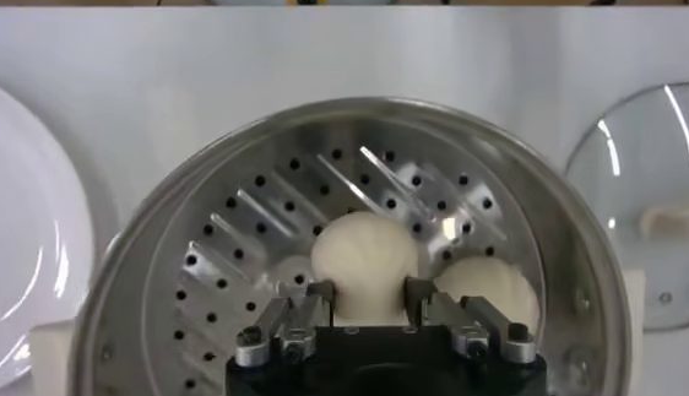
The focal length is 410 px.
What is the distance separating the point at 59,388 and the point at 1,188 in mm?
249

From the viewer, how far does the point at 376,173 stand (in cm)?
27.1

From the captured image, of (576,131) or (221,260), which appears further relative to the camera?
(576,131)

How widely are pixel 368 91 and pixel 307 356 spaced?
0.323 m

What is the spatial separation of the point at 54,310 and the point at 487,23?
51.8 centimetres

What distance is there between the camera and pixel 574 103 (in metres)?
0.446

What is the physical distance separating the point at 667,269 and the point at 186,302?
0.509 meters

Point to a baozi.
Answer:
(364, 254)

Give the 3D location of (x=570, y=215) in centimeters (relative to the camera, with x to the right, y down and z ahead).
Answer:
(12.2, 0.9, 21.5)

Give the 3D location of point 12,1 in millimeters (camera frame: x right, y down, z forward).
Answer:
(-856, -506, 1058)

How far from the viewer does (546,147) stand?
0.447 metres

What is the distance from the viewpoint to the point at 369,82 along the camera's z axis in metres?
0.419

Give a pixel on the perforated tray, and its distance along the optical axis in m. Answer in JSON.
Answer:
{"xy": [250, 251], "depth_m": 0.269}

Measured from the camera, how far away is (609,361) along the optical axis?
23.3 centimetres

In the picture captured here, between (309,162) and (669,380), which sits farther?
(669,380)

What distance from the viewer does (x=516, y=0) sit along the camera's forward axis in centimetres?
116.9

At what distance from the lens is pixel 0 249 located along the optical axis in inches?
14.95

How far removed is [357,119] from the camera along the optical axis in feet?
0.864

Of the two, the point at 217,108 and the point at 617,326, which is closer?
the point at 617,326
